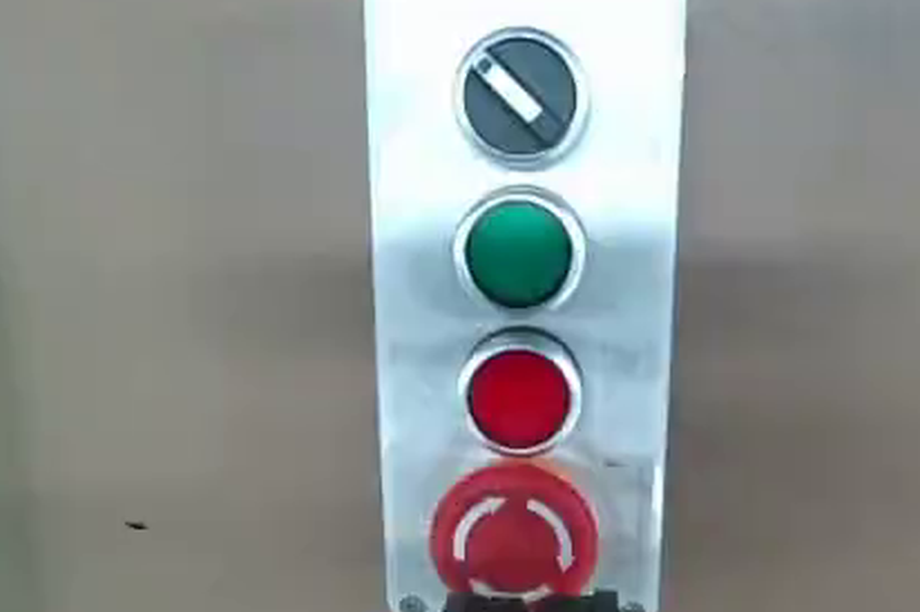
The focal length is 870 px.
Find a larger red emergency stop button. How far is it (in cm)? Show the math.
Location: (512, 532)
Opposite edges: (432, 528), (597, 528)
Apparent size = 597 - 432 = 165 px
Actual size ≈ 3.7 cm
Distance from the camera = focal length · actual size / apparent size = 870 · 3.7 / 165 = 19.5 cm
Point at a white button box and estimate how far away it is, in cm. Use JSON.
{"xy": [523, 25], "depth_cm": 18.6}
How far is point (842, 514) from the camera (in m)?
0.290
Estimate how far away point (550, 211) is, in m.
0.188
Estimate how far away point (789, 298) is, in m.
0.271
